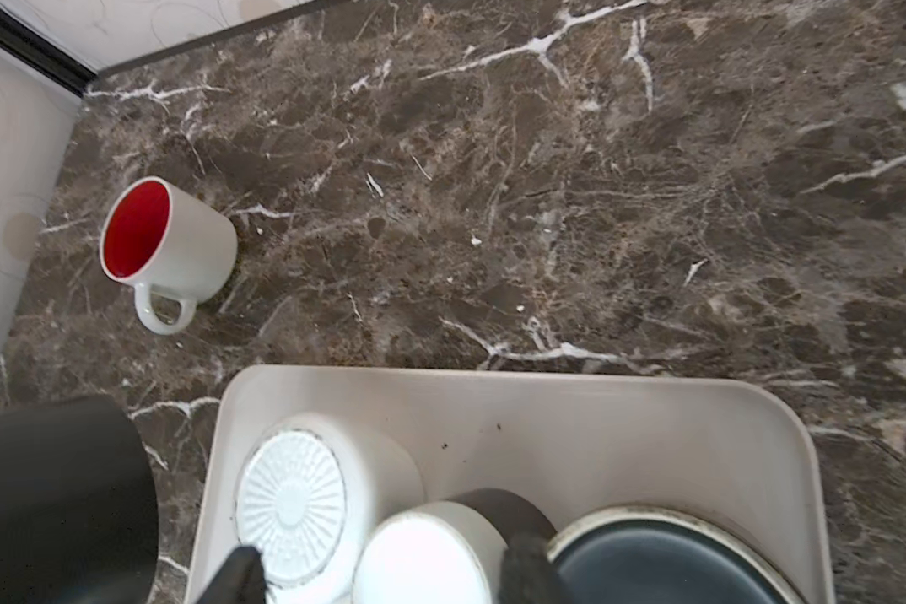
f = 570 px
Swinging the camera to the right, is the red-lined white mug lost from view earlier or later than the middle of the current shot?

earlier

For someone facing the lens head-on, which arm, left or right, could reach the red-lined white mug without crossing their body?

right

